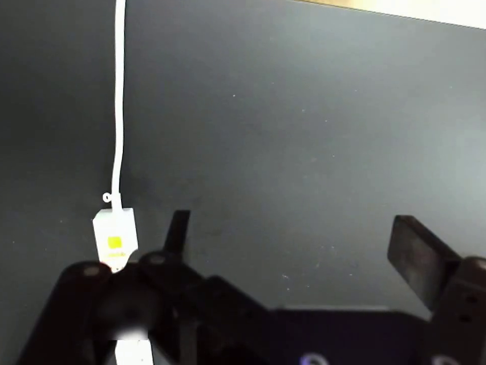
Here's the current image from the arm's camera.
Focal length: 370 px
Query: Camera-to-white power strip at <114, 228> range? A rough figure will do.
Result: 52 cm.
